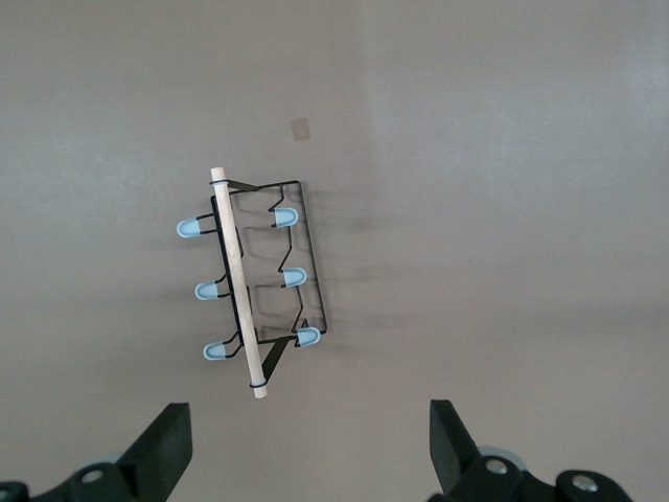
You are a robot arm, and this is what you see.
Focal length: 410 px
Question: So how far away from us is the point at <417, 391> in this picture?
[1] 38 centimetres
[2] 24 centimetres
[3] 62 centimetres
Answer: [3]

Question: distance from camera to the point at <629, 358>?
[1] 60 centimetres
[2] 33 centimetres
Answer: [1]

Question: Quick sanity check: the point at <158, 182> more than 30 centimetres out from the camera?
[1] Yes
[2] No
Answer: [1]

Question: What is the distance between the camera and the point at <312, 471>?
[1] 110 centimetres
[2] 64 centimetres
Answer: [2]

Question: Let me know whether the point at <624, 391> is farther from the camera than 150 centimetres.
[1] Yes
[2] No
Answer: [2]

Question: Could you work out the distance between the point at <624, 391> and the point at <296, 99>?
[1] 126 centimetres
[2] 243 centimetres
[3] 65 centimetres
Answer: [3]

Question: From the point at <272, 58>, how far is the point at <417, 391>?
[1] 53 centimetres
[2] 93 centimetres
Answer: [1]

